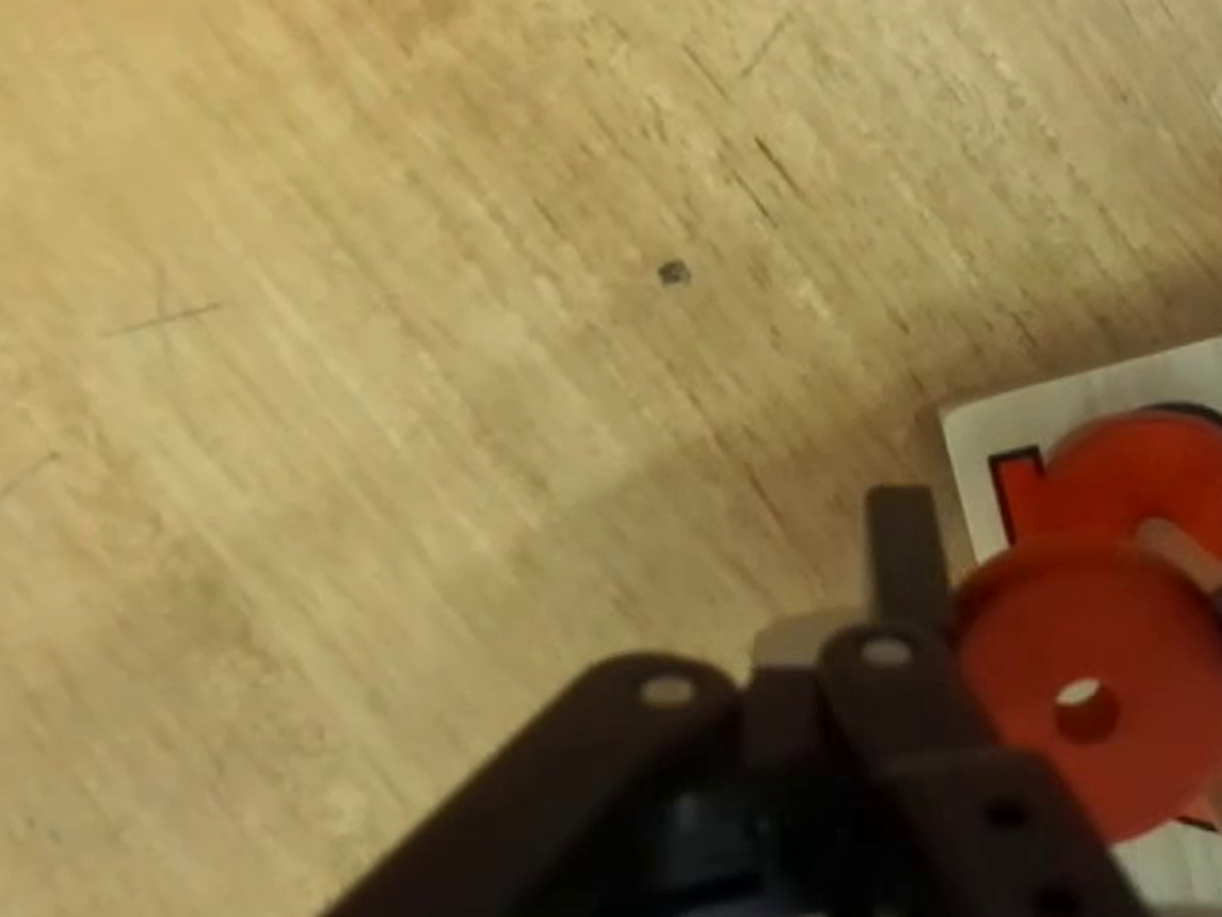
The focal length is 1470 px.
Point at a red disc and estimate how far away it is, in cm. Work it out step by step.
Location: (1108, 692)
Edges: (993, 559), (1213, 774)
Size in pixels = sqrt((1213 - 993)**2 + (774 - 559)**2) = 308 px
Physical size ~ 3.3 cm
Depth = focal length * physical size / size in pixels = 1470 * 3.3 / 308 = 15.8 cm
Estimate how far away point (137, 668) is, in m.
0.248
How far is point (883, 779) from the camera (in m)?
0.101
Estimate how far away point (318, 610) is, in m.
0.246
